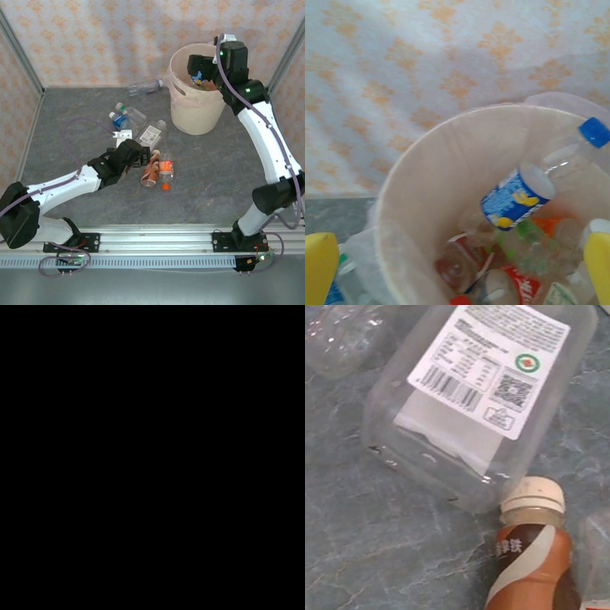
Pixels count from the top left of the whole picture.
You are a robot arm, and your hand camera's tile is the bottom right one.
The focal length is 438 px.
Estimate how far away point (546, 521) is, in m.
0.21
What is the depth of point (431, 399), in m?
0.21
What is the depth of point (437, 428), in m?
0.20
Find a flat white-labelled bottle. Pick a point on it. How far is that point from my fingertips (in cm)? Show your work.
Where the fingertips would meet: at (410, 593), depth ≈ 9.4 cm
Flat white-labelled bottle: at (483, 376), depth ≈ 22.2 cm
Ahead = object depth - fingertip depth = 22.2 - 9.4 = 12.8 cm
Right of the fingertips ≈ 3.9 cm
Down from the fingertips ≈ -6.3 cm
Straight-line distance = sqrt(ahead^2 + right^2 + down^2) = sqrt(12.8^2 + 3.9^2 + (-6.3)^2) = 14.8 cm
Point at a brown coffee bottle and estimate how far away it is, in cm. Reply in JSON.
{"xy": [527, 609], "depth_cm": 18.2}
